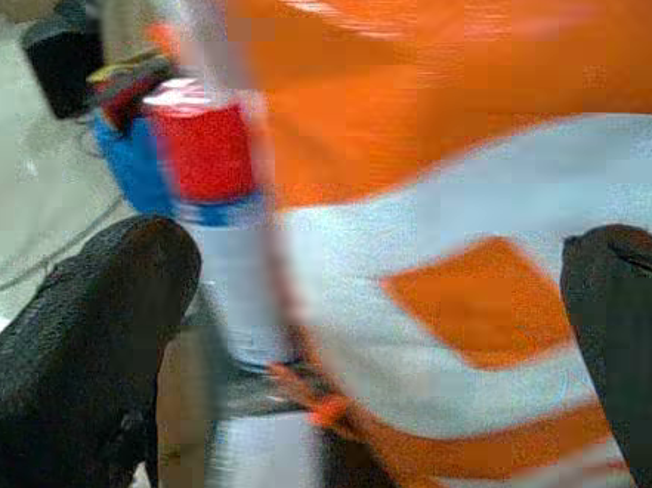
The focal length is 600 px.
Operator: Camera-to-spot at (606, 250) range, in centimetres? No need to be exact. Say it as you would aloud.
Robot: Nine centimetres.
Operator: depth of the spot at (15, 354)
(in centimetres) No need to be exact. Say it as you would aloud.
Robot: Six centimetres.
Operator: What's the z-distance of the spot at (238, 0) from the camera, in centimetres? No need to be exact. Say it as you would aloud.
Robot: Twenty-one centimetres.
